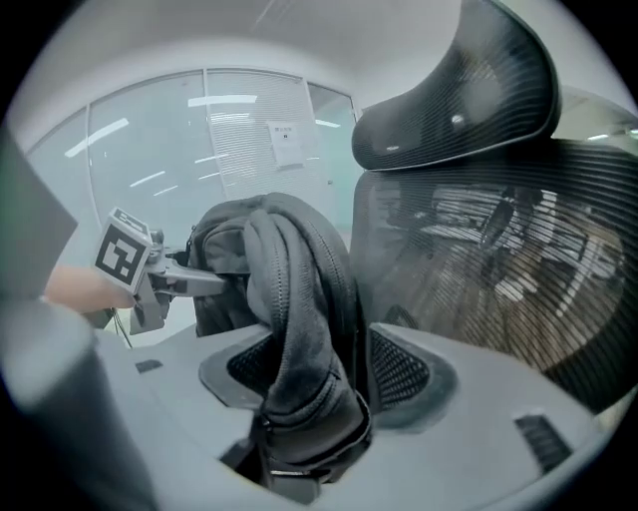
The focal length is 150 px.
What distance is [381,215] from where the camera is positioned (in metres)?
0.297

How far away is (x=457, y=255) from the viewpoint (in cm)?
14.2

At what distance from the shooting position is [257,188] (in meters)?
1.231

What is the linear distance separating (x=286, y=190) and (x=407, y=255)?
1.439 metres

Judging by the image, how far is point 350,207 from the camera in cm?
222.4

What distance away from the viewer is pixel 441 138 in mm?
120

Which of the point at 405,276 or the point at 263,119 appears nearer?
the point at 405,276

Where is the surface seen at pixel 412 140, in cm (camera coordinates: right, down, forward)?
(13.1, -16.5, 17.1)

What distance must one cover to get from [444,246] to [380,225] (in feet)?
0.504

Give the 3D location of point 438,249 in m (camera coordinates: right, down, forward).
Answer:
(0.151, -0.005, 0.170)

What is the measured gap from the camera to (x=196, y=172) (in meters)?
0.872

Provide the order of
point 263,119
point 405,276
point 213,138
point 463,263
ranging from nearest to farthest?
point 463,263, point 405,276, point 213,138, point 263,119

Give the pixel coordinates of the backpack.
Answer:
(290,290)

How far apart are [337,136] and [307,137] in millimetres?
591

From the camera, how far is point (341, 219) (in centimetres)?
216.6

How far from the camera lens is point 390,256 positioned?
27.1 cm

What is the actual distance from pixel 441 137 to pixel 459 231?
0.363 feet

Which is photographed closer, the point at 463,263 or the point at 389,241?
the point at 463,263
